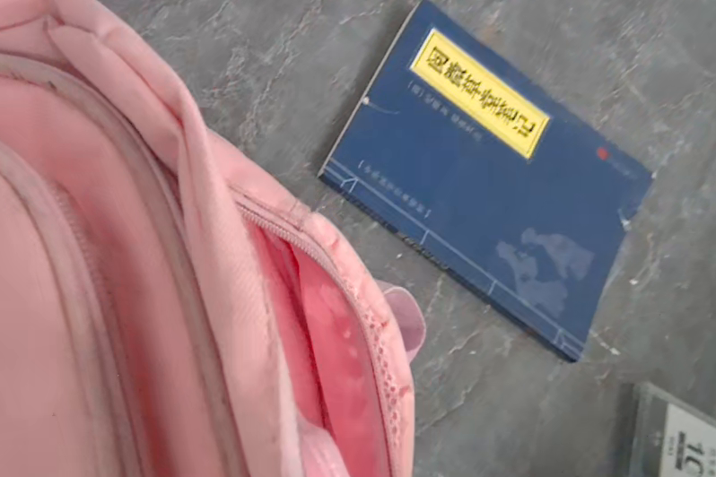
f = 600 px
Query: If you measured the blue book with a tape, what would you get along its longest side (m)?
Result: 0.184
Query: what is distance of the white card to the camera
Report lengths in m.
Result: 0.361
